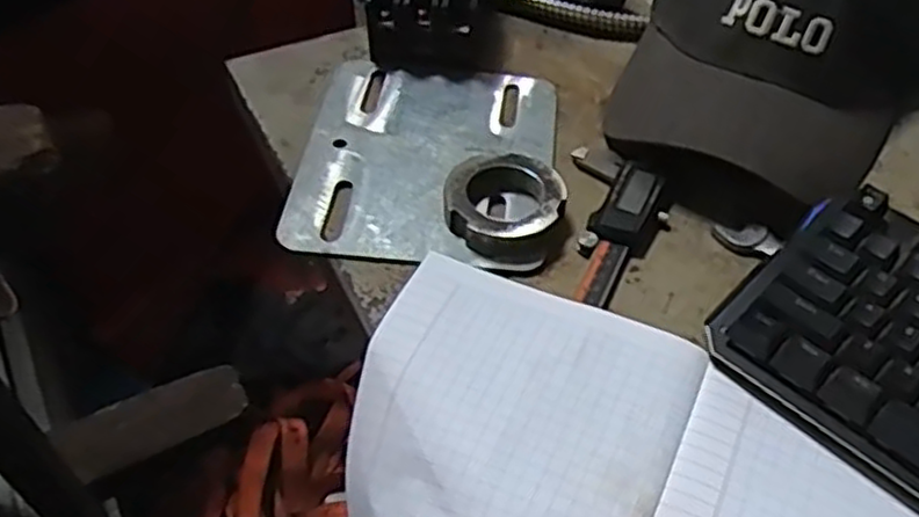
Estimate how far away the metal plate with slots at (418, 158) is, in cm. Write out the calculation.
Opposite edges: (287, 195), (566, 193)
Actual size ≈ 17.0 cm
Size in pixels = √((566 − 287)² + (195 − 193)²) = 279 px
Focal length ≈ 810 px
Depth = focal length × actual size ÷ size in pixels = 810 × 17.0 ÷ 279 = 49.4 cm
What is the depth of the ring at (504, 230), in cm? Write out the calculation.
Opposite edges: (442, 198), (567, 198)
Actual size ≈ 6.9 cm
Size in pixels = 567 − 442 = 125 px
Depth = focal length × actual size ÷ size in pixels = 810 × 6.9 ÷ 125 = 44.7 cm
